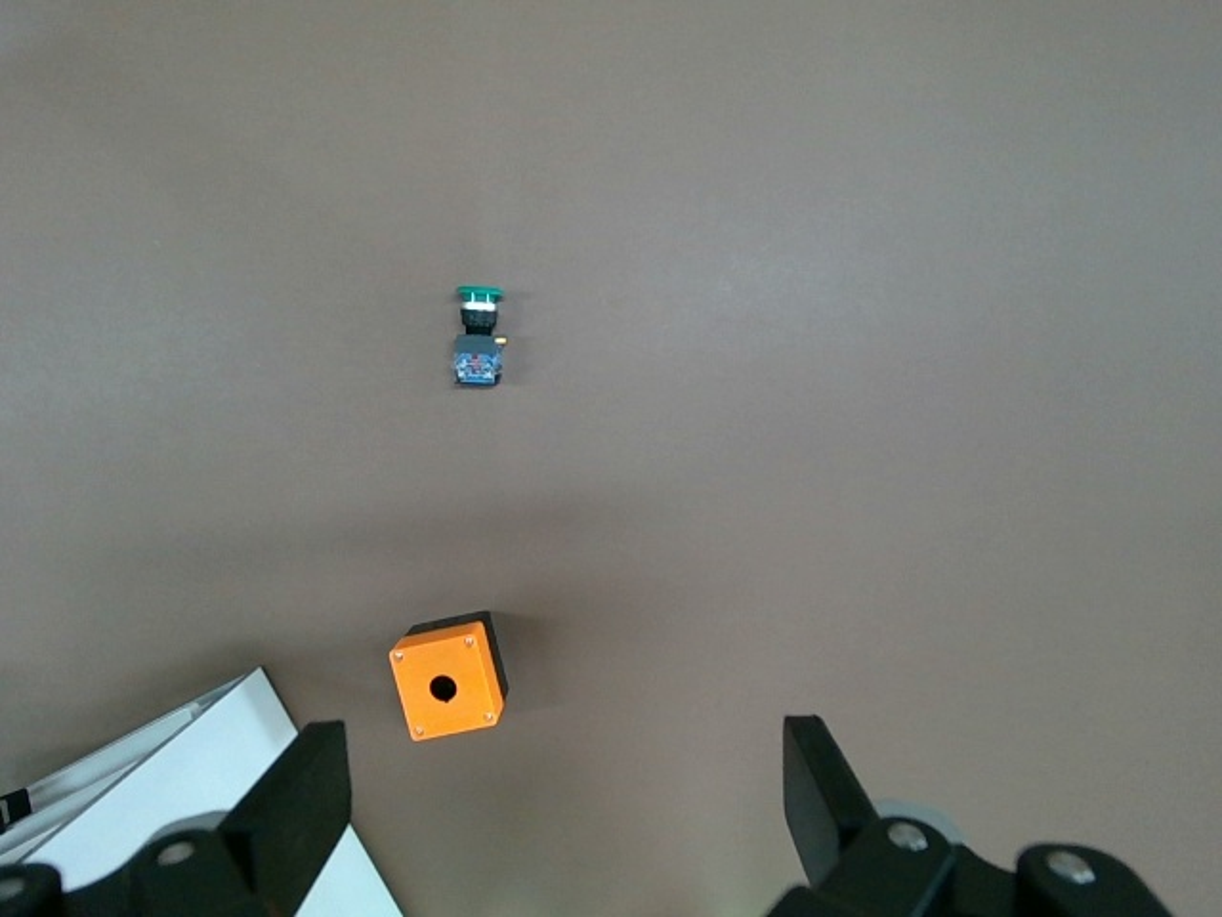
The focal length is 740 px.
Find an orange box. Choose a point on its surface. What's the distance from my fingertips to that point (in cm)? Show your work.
Where the fingertips would meet: pixel (566, 730), depth ≈ 16.4 cm
Orange box: pixel (447, 667), depth ≈ 59.5 cm
Ahead = object depth - fingertip depth = 59.5 - 16.4 = 43.1 cm
Right of the fingertips ≈ -12.4 cm
Down from the fingertips ≈ 10.6 cm
Distance = √(ahead² + right² + down²) = √(43.1² + (-12.4)² + 10.6²) = 46.1 cm
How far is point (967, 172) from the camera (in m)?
0.596
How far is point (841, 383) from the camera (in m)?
0.620
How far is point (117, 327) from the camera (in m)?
0.630
